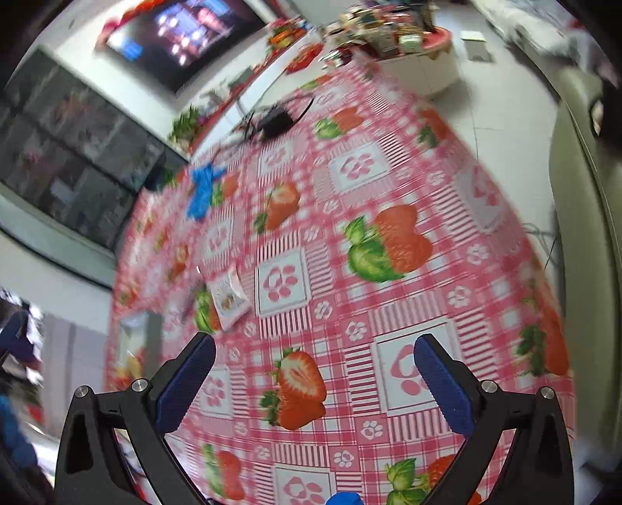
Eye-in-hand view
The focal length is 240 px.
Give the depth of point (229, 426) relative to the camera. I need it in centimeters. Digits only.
23.6
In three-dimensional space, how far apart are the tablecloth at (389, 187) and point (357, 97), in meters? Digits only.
0.232
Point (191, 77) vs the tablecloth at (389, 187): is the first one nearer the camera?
no
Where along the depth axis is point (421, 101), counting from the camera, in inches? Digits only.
8.9
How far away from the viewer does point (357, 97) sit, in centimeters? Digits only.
34.5
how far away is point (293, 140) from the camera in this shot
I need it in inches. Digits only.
15.1
